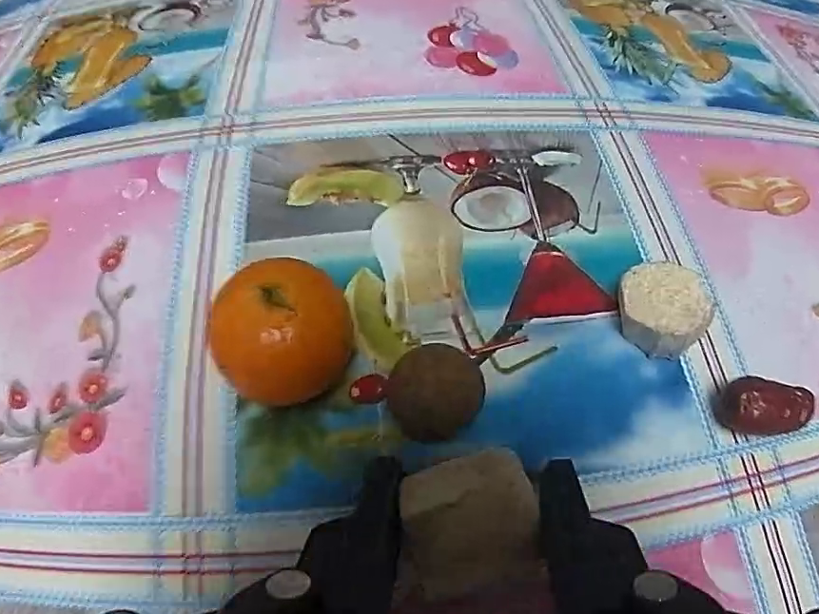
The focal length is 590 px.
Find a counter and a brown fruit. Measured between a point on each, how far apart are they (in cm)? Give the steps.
Counter: pixel (32, 299), depth ≈ 14.5 cm
Brown fruit: pixel (437, 392), depth ≈ 12.8 cm
Offset across the image ≈ 13.1 cm
Depth offset = 14.5 - 12.8 = 1.7 cm
Total distance = √(offset across the image² + depth offset²) = √(13.1² + 1.7²) = 13.2 cm
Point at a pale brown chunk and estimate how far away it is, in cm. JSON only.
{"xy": [468, 510], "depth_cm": 10.4}
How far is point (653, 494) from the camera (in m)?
0.138
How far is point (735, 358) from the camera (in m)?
0.164
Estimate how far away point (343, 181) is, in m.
0.183
